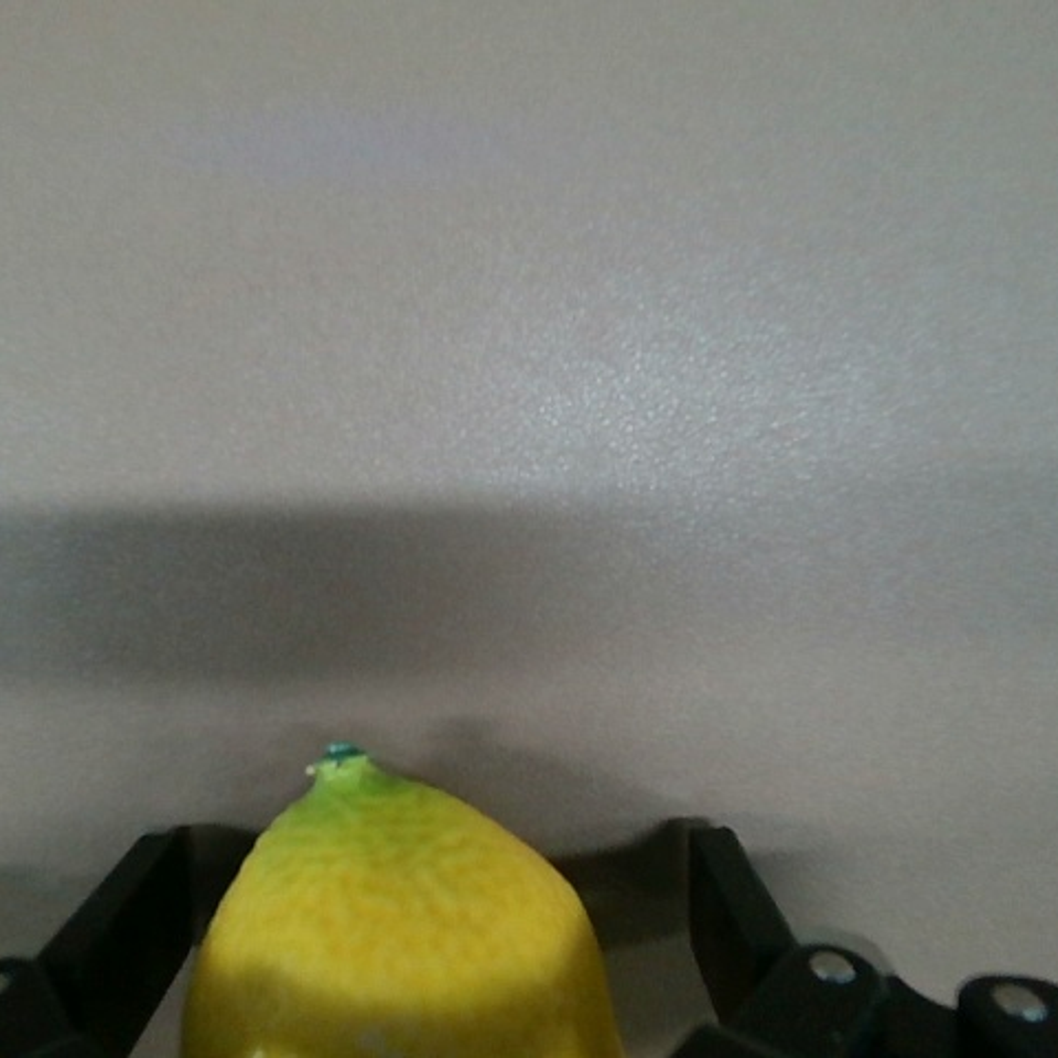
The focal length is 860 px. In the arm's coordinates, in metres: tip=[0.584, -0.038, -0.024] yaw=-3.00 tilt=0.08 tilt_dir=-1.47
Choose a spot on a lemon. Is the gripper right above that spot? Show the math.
Lemon: pixel (386, 926)
Where the gripper would land: (440, 843)
Offset right in the image ~ -0.004 m
Offset up in the image ~ 0.010 m, after correcting for the viewing angle (in raw pixels, the point is below the landing spot)
Image right, in the arm's axes = (cos(yaw), sin(yaw)) = (cos(-3.00), sin(-3.00)) = (-0.990, -0.141)
Image up, in the arm's axes = (-sin(yaw), cos(yaw)) = (0.141, -0.990)
Move = offset right * image right + offset up * image up = -0.004 * (-0.990, -0.141) + 0.010 * (0.141, -0.990) = (0.005, -0.009) m
New position = tip + move = (0.584, -0.038) + (0.005, -0.009) = (0.589, -0.047) m
Distance to move = sqrt(0.005**2 + (-0.009)**2) = 0.010 m
Lined up (within 0.02 m)? 0.010 < 0.02, so yes
